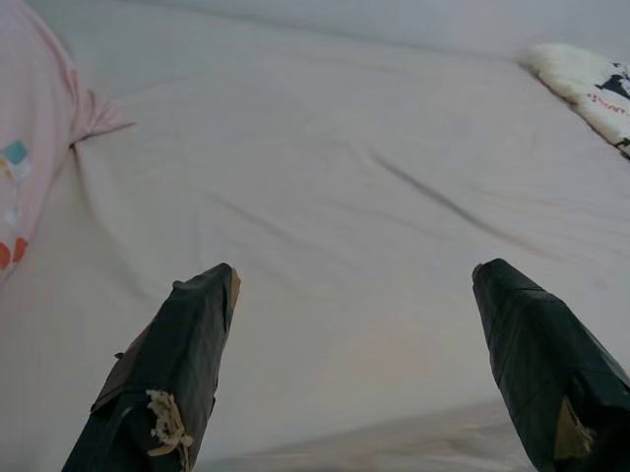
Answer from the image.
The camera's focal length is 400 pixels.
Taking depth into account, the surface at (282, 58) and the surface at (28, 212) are 0.567 m apart.
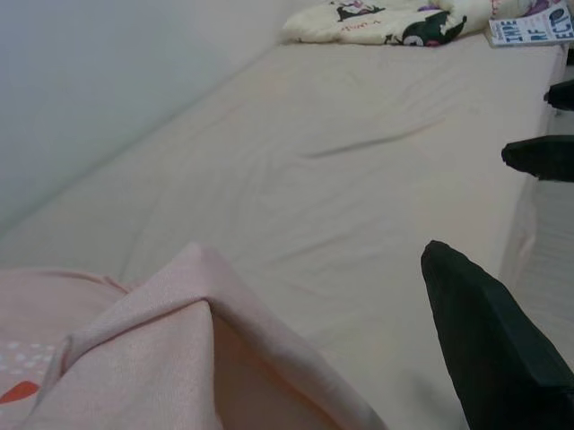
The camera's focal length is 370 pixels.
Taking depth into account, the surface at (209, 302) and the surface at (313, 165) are 0.624 m apart.
